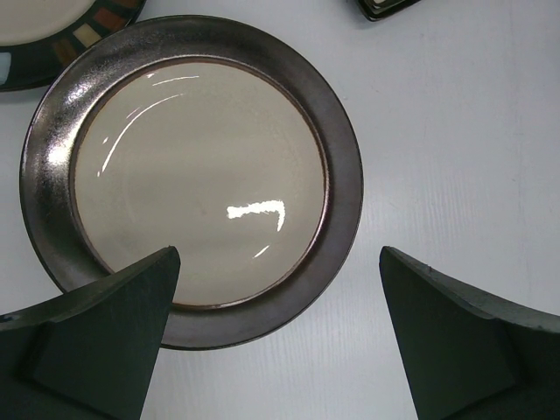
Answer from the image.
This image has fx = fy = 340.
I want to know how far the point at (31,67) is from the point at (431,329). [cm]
Roughly 26.9 centimeters
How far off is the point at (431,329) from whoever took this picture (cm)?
Roughly 9.9 centimeters
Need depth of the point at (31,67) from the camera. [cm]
Roughly 21.8 centimeters
